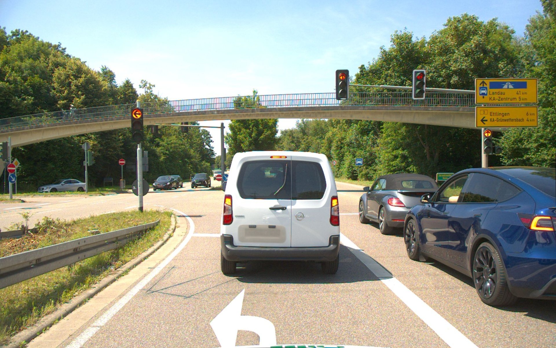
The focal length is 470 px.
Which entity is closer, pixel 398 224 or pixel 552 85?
pixel 398 224

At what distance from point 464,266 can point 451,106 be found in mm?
33252

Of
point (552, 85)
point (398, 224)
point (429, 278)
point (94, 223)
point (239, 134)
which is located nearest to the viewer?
point (429, 278)

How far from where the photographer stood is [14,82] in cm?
5120

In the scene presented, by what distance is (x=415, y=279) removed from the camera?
6694 mm

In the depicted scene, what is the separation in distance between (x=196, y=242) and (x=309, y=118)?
29.0 meters

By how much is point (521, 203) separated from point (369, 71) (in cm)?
3618

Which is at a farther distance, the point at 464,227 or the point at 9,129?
the point at 9,129

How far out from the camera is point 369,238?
35.9ft

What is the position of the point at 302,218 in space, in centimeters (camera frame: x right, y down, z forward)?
(28, 64, 658)

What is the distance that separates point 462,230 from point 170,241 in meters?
6.24

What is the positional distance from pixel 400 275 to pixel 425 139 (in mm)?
36212

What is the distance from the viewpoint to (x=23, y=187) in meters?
48.0

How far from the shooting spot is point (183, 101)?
129 ft

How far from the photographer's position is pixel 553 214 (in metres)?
4.81

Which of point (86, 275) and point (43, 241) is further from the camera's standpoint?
point (43, 241)

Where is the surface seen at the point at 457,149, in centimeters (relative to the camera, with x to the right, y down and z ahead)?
(1952, -229, 5216)

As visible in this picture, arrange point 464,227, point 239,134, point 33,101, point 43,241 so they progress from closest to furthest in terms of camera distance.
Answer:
point 464,227, point 43,241, point 239,134, point 33,101

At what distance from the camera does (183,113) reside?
3908 centimetres

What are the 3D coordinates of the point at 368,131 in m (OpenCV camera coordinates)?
(10.80, -4.71, 58.67)

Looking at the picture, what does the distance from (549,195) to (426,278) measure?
2.32m

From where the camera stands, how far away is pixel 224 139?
4968 centimetres

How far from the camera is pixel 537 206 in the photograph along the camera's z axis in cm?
504
